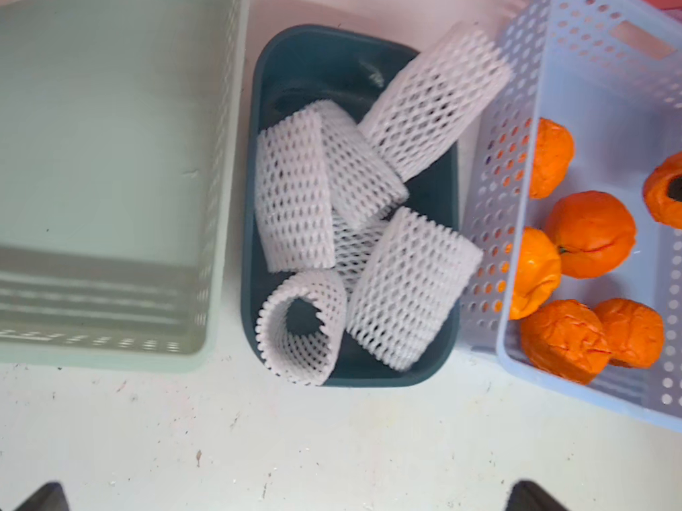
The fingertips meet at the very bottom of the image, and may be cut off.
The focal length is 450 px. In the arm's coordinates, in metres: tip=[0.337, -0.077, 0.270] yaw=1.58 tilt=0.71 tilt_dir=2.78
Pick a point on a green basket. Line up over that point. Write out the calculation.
Green basket: at (232, 67)
Spot straight below the gripper: (186, 391)
Gap right in the image ≈ 0.017 m
Gap up in the image ≈ 0.200 m
Image right, in the arm's axes = (cos(yaw), sin(yaw)) = (cos(1.58), sin(1.58)) = (-0.009, 1.000)
Image up, in the arm's axes = (-sin(yaw), cos(yaw)) = (-1.000, -0.009)
Move = gap right × image right + gap up × image up = 0.017 × (-0.009, 1.000) + 0.200 × (-1.000, -0.009) = (-0.200, 0.015) m
Target = tip + move = (0.337, -0.077) + (-0.200, 0.015) = (0.137, -0.062) m
Length of the move = √((-0.200)² + 0.015²) = 0.201 m
Lined up to begin with (within 0.02 m)? 0.201 ≥ 0.02, so no
